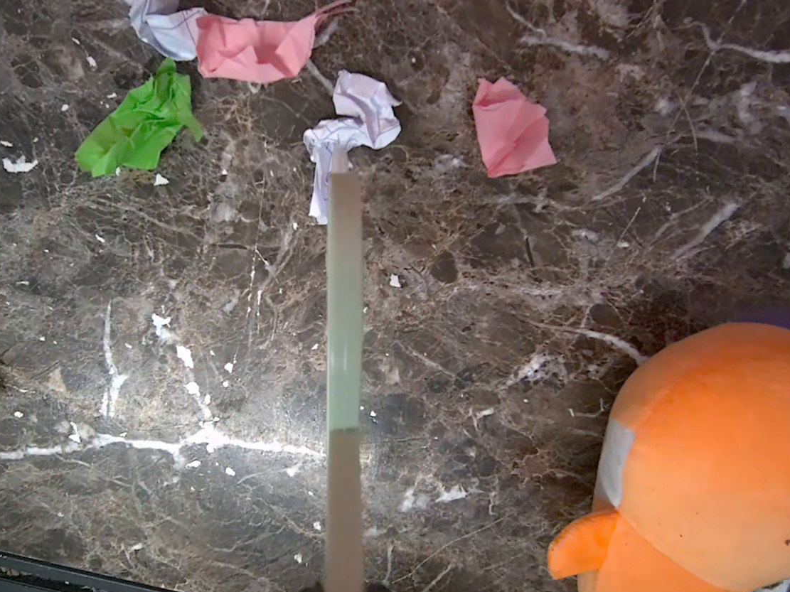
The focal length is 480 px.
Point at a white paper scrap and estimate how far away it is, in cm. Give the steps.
Pixel: (365, 100)
Edges: (310, 207), (380, 82)
Apparent span = sqrt((380 - 310)^2 + (207 - 82)^2) = 143 px
Actual span: about 7.3 cm
Depth = focal length * actual span / apparent span = 480 * 7.3 / 143 = 24.5 cm
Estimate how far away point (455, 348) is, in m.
0.292
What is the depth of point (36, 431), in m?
0.318
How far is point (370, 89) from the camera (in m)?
0.258
